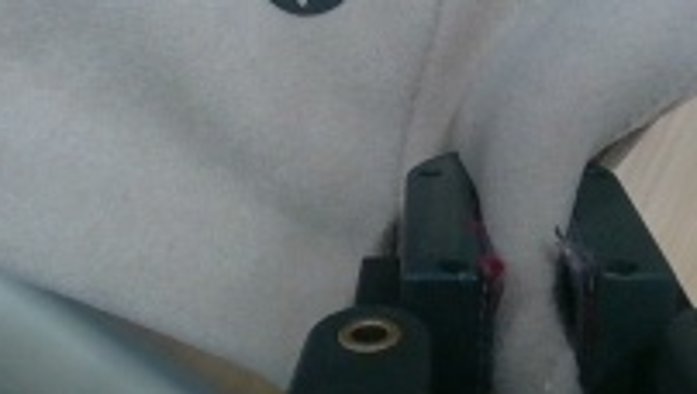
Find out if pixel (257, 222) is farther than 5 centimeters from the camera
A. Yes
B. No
A. Yes
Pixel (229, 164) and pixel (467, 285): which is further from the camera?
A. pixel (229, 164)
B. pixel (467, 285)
A. pixel (229, 164)
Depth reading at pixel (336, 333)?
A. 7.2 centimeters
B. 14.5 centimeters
A. 7.2 centimeters
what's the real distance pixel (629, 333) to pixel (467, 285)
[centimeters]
1.7 centimeters.
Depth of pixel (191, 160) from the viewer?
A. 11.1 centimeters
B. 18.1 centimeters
A. 11.1 centimeters
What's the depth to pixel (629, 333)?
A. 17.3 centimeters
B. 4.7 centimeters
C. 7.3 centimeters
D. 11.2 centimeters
C. 7.3 centimeters
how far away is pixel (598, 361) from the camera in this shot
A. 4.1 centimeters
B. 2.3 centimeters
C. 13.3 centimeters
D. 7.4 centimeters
D. 7.4 centimeters
